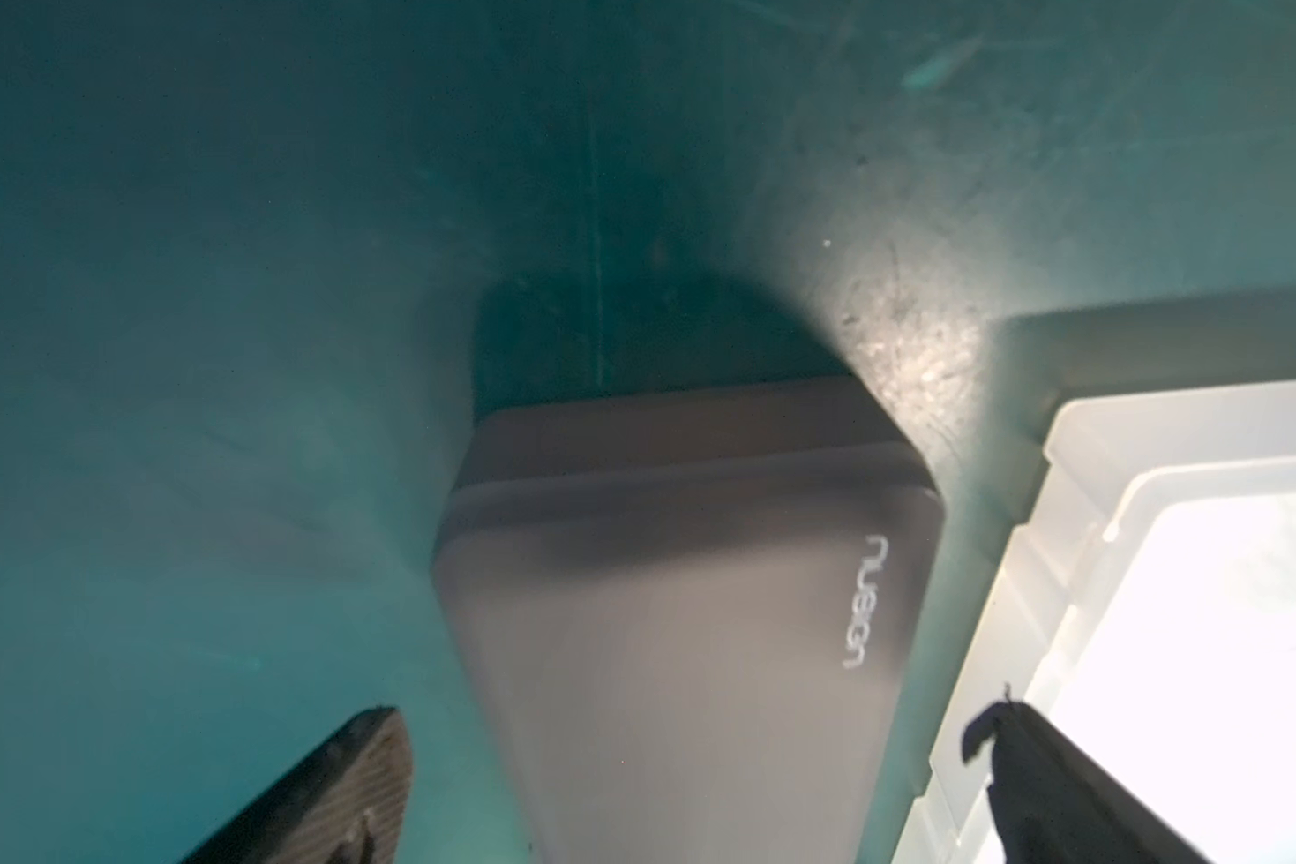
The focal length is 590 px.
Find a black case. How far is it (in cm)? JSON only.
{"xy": [690, 631], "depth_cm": 8.5}
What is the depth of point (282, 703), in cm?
12.7
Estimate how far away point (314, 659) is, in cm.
12.0
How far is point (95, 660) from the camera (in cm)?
11.3
